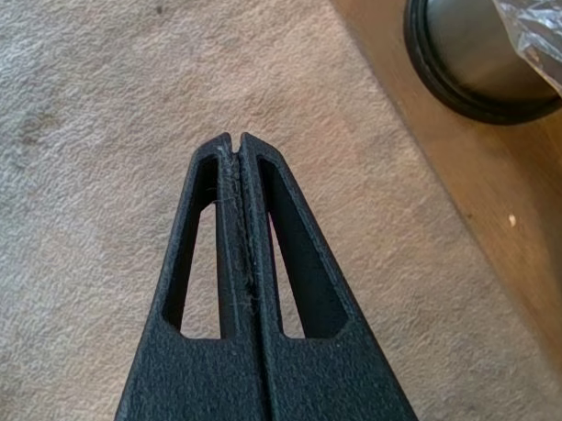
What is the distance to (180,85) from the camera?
2.269ft

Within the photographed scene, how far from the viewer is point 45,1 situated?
671 millimetres

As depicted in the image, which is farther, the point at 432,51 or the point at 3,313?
the point at 432,51

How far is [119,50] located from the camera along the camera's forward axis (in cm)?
68.2

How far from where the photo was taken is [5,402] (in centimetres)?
62.2

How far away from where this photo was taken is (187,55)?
69.7cm

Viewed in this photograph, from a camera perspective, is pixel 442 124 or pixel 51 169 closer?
pixel 51 169

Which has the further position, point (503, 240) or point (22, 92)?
point (503, 240)

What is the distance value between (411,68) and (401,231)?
19.8 cm

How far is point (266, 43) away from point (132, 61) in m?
0.161

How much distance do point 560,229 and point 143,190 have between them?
0.490m

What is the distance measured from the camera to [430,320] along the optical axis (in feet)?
2.361

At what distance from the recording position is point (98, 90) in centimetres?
67.2

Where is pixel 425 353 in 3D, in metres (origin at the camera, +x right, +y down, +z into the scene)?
(0.160, 0.161, 0.715)

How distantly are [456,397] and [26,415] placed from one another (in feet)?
1.571

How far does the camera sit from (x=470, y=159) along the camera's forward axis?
2.460 feet

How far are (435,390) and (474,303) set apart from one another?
108 millimetres

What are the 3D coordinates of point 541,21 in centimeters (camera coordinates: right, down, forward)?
(19.4, -14.3, 48.0)

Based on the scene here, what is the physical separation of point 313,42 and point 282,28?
4.1 cm

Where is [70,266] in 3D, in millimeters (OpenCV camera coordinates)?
(-235, 64, 648)

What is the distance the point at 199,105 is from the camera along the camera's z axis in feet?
2.275
